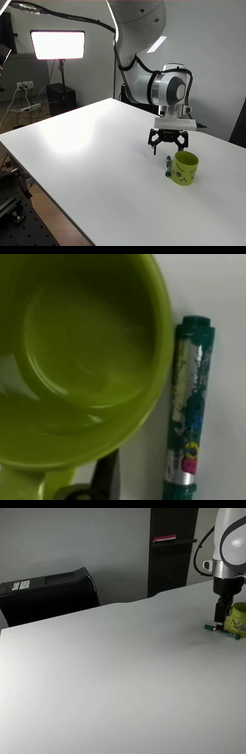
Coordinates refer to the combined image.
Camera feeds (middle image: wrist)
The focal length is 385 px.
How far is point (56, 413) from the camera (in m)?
0.19
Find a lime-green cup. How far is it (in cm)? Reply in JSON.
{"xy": [41, 350], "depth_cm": 20.4}
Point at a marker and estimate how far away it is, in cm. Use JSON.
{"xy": [188, 403], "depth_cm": 19.6}
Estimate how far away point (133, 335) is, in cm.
20.0
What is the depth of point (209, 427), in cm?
21.4
